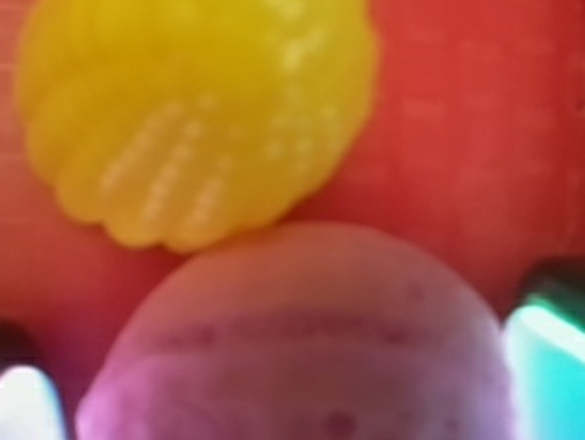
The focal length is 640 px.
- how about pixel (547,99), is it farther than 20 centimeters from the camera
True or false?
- False.
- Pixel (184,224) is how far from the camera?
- 6.3 centimeters.
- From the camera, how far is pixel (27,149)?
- 6.7 centimeters.
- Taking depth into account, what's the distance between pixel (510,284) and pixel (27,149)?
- 6.2 centimeters.
